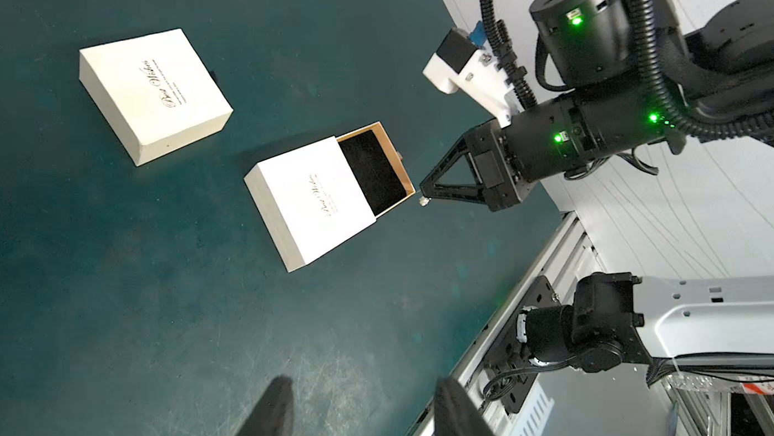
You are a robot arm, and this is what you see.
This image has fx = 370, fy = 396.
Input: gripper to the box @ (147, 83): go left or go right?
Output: left
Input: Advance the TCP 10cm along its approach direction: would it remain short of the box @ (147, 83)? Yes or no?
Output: yes
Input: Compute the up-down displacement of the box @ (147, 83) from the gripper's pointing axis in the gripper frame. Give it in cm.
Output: 2.7cm up
